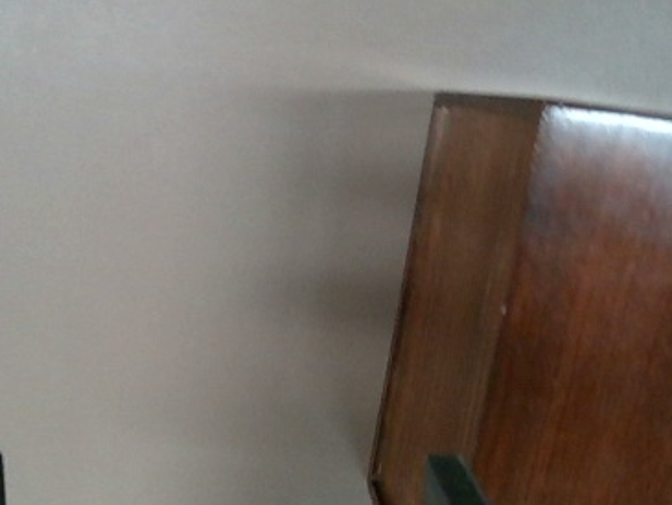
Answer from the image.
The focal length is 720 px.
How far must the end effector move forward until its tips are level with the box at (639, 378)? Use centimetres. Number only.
23.0
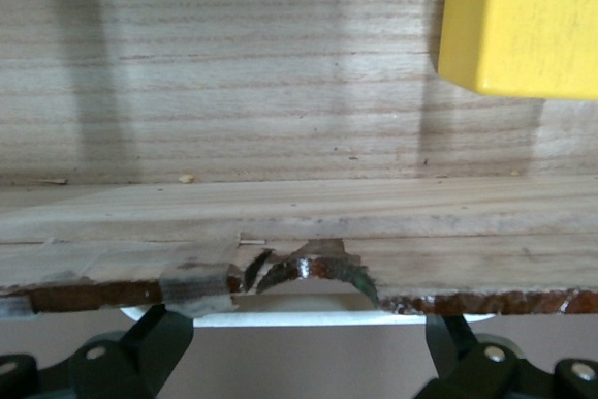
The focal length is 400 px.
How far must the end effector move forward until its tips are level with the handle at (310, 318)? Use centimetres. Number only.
4.0
